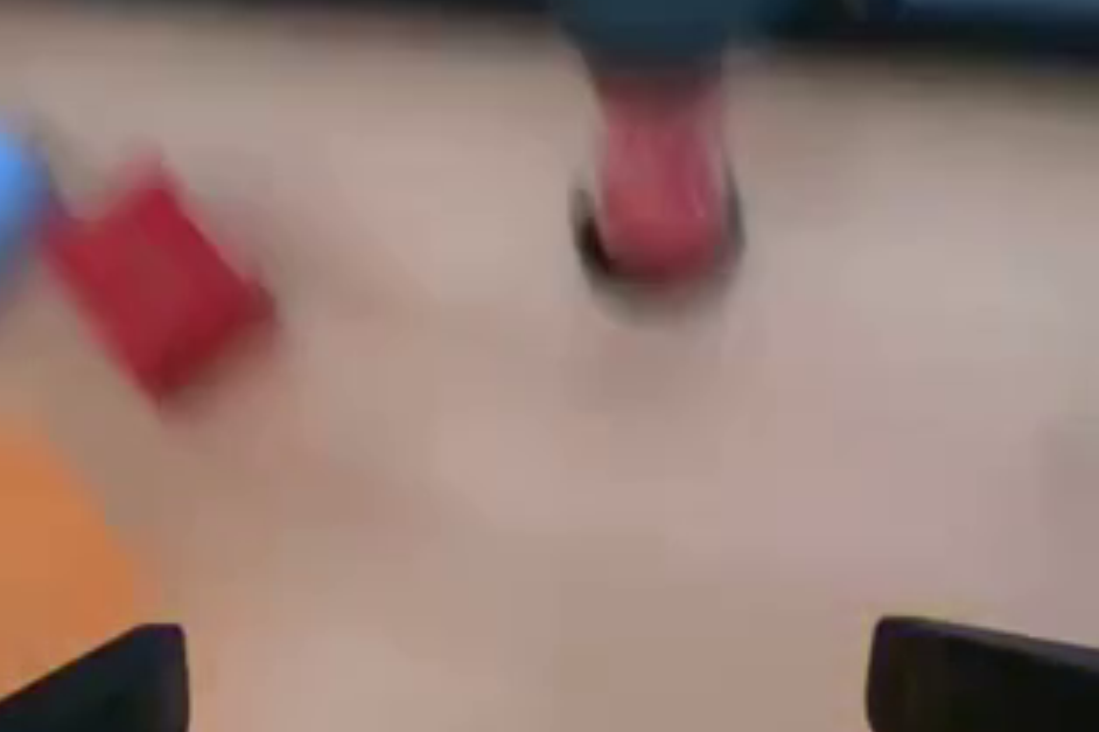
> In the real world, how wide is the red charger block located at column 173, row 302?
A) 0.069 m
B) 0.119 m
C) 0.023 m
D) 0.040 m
D) 0.040 m
